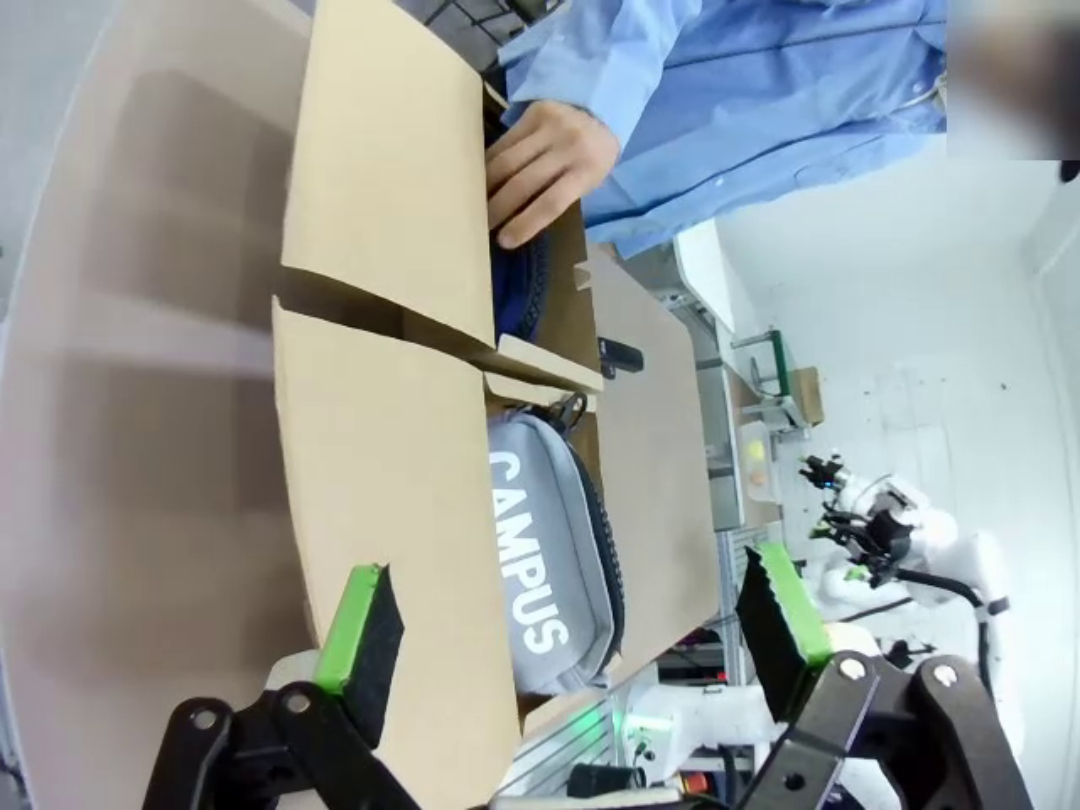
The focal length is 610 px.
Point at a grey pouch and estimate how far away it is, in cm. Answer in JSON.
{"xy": [549, 574], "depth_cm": 40.3}
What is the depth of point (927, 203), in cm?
240.1
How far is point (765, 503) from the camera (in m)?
2.345
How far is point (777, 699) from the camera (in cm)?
10.9
